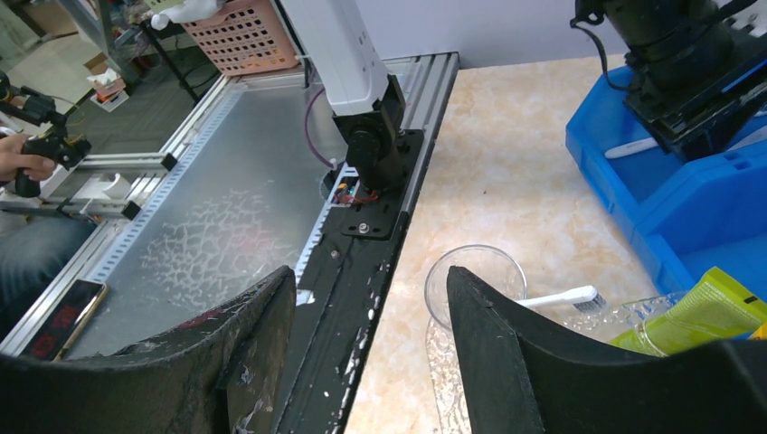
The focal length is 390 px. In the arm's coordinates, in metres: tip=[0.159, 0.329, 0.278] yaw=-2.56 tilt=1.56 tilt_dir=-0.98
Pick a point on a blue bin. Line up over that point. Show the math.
Blue bin: at (686, 208)
Going straight down, the gripper lands at: (459, 424)
Error right in the picture: about 0.211 m
Error up in the picture: about 0.128 m
Picture right, in the arm's axes = (cos(yaw), sin(yaw)) = (cos(-2.56), sin(-2.56)) = (-0.836, -0.549)
Picture up, in the arm's axes = (-sin(yaw), cos(yaw)) = (0.549, -0.836)
Move = error right * picture right + error up * picture up = 0.211 * (-0.836, -0.549) + 0.128 * (0.549, -0.836) = (-0.106, -0.223) m
Target = tip + move = (0.159, 0.329) + (-0.106, -0.223) = (0.053, 0.106) m
Distance to move = sqrt((-0.106)^2 + (-0.223)^2) = 0.247 m
Already lined up (within 0.02 m)? 0.247 >= 0.02, so no
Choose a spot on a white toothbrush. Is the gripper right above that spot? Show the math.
White toothbrush: at (584, 297)
Going straight down, the gripper lands at: (459, 424)
Error right in the picture: about 0.097 m
Error up in the picture: about 0.032 m
Picture right, in the arm's axes = (cos(yaw), sin(yaw)) = (cos(-2.56), sin(-2.56)) = (-0.836, -0.549)
Picture up, in the arm's axes = (-sin(yaw), cos(yaw)) = (0.549, -0.836)
Move = error right * picture right + error up * picture up = 0.097 * (-0.836, -0.549) + 0.032 * (0.549, -0.836) = (-0.064, -0.080) m
Target = tip + move = (0.159, 0.329) + (-0.064, -0.080) = (0.095, 0.249) m
Distance to move = sqrt((-0.064)^2 + (-0.080)^2) = 0.102 m
Lined up (within 0.02 m)? 0.102 >= 0.02, so no
